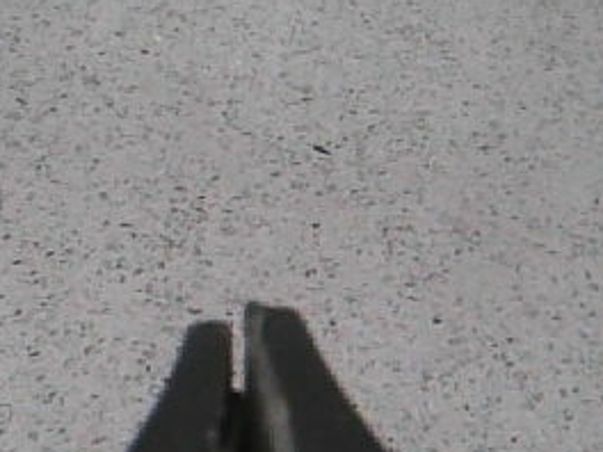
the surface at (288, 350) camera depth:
11cm
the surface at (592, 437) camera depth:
31cm
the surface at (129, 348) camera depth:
32cm
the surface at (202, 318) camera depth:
33cm
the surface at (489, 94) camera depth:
40cm
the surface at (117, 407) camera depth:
31cm
